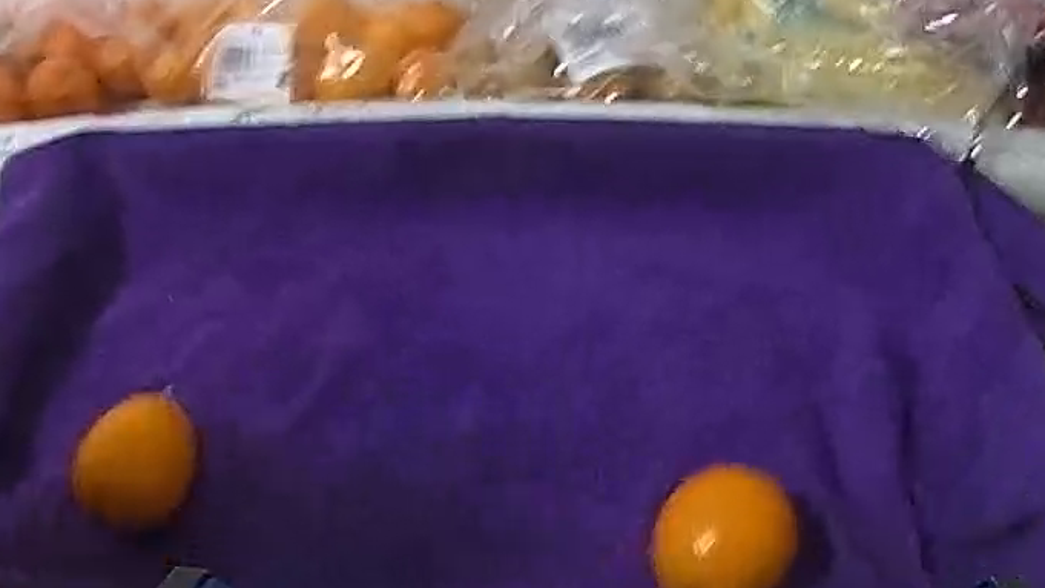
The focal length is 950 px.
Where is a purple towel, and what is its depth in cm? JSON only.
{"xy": [447, 353], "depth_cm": 28.5}
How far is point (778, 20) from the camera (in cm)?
33.4
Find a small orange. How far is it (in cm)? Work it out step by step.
Position in the image: (720, 548)
Endpoints: (652, 539), (797, 539)
Span in the image = 797 - 652 = 145 px
Physical span ~ 3.2 cm
Depth = focal length * physical span / span in the image = 950 * 3.2 / 145 = 21.0 cm
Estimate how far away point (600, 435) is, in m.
0.26
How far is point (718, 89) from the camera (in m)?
0.33
